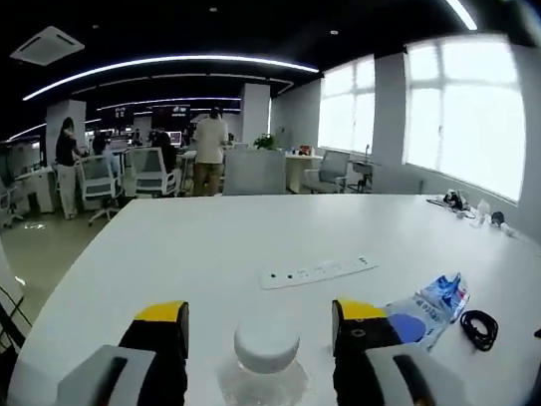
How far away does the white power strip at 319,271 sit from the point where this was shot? 42.3 centimetres
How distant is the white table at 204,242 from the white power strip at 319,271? 28.9 centimetres
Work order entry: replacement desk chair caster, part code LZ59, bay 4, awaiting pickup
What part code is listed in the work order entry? The part code listed is LZ59.
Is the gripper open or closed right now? The gripper is open, with a wide gap between its two fingers.
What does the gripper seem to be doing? It seems to be lining up to grasp the clear container with the white cap.
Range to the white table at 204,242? 51.0 centimetres
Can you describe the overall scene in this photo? The photo shows an open-plan office with a dark ceiling, long strip lights and bright windows on the right. A large white table fills the foreground, with a power strip, a blue and white package and a coiled black cable on it. Several people are among desks and chairs in the background, and the two gripper fingers are visible at the bottom around a white-capped clear container.
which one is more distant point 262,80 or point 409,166 point 262,80
